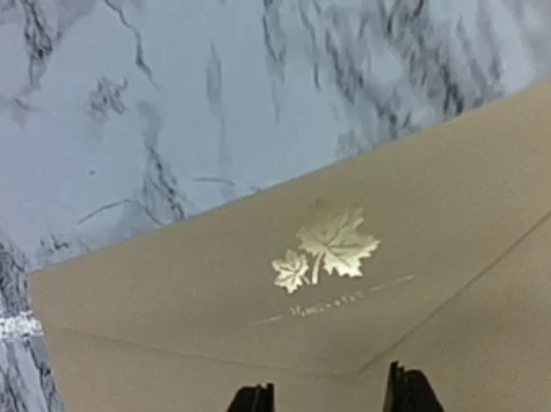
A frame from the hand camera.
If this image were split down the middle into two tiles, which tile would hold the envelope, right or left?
right
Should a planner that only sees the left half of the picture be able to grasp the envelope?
no
